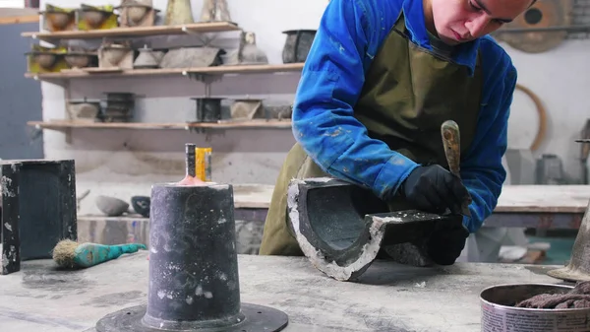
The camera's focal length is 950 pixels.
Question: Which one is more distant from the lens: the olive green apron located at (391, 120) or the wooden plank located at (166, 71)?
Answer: the wooden plank

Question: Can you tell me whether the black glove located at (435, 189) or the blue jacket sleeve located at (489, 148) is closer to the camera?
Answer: the black glove

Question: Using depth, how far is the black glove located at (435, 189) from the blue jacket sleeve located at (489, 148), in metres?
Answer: 0.342 metres

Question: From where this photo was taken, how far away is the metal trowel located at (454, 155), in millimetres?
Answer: 1706 millimetres

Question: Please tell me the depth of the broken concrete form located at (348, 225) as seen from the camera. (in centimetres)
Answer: 193.8 centimetres

